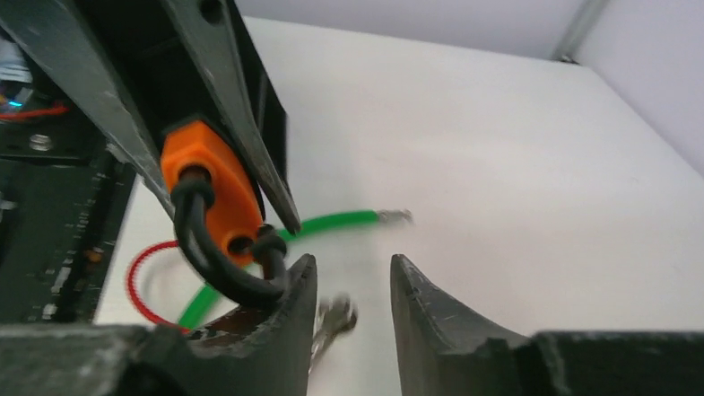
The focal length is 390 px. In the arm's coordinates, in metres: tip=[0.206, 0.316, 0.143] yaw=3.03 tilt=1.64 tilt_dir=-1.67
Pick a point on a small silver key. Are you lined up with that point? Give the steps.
Small silver key: pixel (335, 314)
Where the gripper would land if lowered straight down: (310, 388)
Error right in the image ≈ 0.015 m
Error up in the image ≈ 0.053 m
Image right, in the arm's axes = (cos(yaw), sin(yaw)) = (cos(3.03), sin(3.03)) = (-0.994, 0.111)
Image up, in the arm's axes = (-sin(yaw), cos(yaw)) = (-0.111, -0.994)
Move = error right * image right + error up * image up = 0.015 * (-0.994, 0.111) + 0.053 * (-0.111, -0.994) = (-0.021, -0.051) m
New position = tip + move = (0.206, 0.316) + (-0.021, -0.051) = (0.185, 0.265) m
Distance to move = sqrt((-0.021)^2 + (-0.051)^2) = 0.055 m
Lined up (within 0.02 m)? 0.055 >= 0.02, so no
